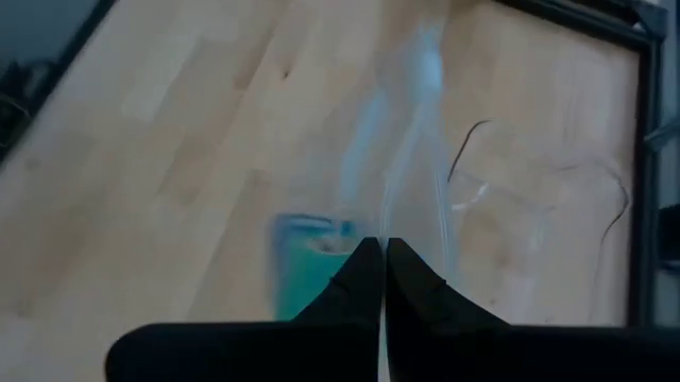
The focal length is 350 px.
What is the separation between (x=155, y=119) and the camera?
0.404 metres

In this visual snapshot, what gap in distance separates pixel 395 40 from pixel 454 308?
47.8 centimetres

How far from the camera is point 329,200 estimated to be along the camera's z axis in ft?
1.309

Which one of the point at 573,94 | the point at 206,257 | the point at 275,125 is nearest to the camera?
the point at 206,257

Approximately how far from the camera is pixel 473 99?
0.462m

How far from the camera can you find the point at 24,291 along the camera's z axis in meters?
0.335

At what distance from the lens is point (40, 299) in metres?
0.334

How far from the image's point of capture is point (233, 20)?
0.456 m

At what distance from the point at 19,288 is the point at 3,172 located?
0.128m

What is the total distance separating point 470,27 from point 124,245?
20.82 inches

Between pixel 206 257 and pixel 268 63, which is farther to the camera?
pixel 268 63

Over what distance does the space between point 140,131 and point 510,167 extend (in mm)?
452

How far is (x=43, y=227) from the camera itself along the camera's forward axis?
35.4 cm

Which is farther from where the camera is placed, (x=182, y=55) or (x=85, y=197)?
(x=182, y=55)

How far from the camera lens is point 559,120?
469 millimetres

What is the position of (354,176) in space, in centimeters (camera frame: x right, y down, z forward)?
(1.5, -1.9, 41.0)

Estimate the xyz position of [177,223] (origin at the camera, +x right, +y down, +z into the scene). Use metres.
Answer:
(-0.177, 0.033, 0.372)
